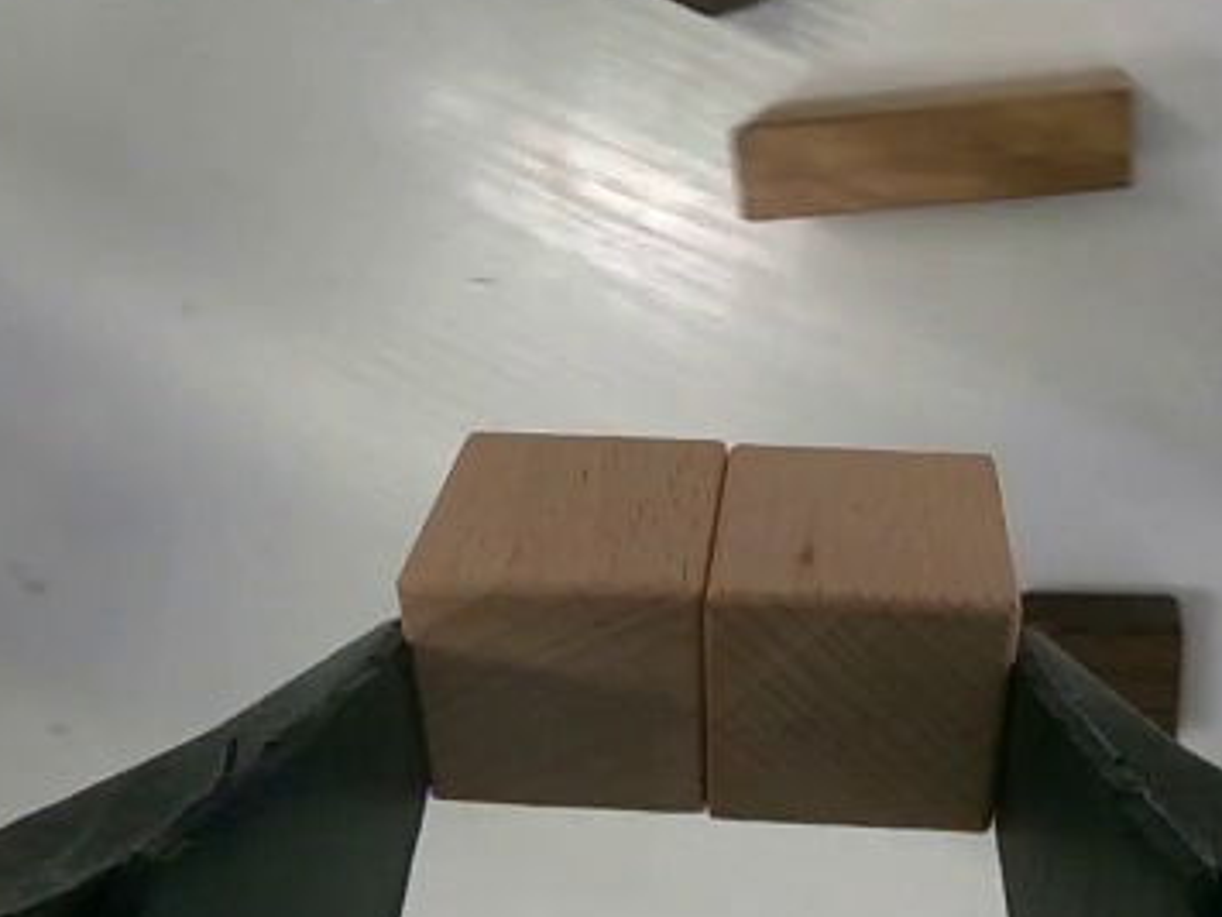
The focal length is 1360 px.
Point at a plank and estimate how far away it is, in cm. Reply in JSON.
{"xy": [1024, 139], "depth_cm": 19.8}
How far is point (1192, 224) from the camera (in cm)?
22.6
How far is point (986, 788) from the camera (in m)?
0.139
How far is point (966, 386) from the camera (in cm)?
24.4
